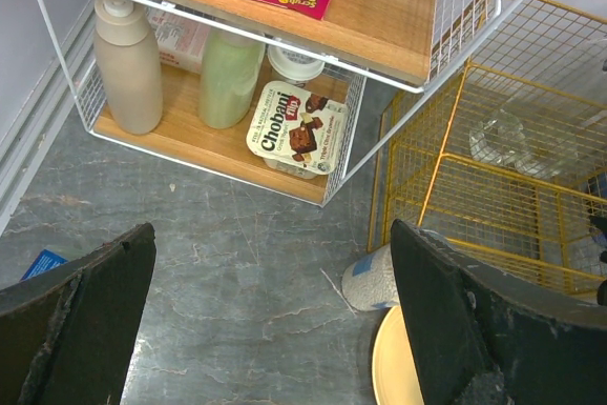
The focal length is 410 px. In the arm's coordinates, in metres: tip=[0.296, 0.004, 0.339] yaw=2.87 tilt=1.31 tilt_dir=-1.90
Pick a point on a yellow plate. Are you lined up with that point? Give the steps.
Yellow plate: at (393, 368)
Spot straight below the gripper: (210, 326)
Gap right in the picture ≈ 0.203 m
Gap up in the picture ≈ -0.043 m
Picture right, in the arm's axes = (cos(yaw), sin(yaw)) = (cos(2.87), sin(2.87)) = (-0.963, 0.268)
Picture up, in the arm's axes = (-sin(yaw), cos(yaw)) = (-0.268, -0.963)
Move = gap right × picture right + gap up × picture up = 0.203 × (-0.963, 0.268) + (-0.043) × (-0.268, -0.963) = (-0.184, 0.096) m
Target = tip + move = (0.296, 0.004) + (-0.184, 0.096) = (0.112, 0.100) m
Length of the move = √((-0.184)² + 0.096²) = 0.208 m
Lined up (within 0.02 m)? 0.208 ≥ 0.02, so no
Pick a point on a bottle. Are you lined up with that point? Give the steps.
Bottle: at (125, 43)
Spot straight below the gripper: (210, 326)
Gap right in the picture ≈ -0.102 m
Gap up in the picture ≈ 0.223 m
Picture right, in the arm's axes = (cos(yaw), sin(yaw)) = (cos(2.87), sin(2.87)) = (-0.963, 0.268)
Picture up, in the arm's axes = (-sin(yaw), cos(yaw)) = (-0.268, -0.963)
Move = gap right × picture right + gap up × picture up = -0.102 × (-0.963, 0.268) + 0.223 × (-0.268, -0.963) = (0.038, -0.242) m
Target = tip + move = (0.296, 0.004) + (0.038, -0.242) = (0.334, -0.238) m
Length of the move = √(0.038² + (-0.242)²) = 0.245 m
Lined up (within 0.02 m)? 0.245 ≥ 0.02, so no
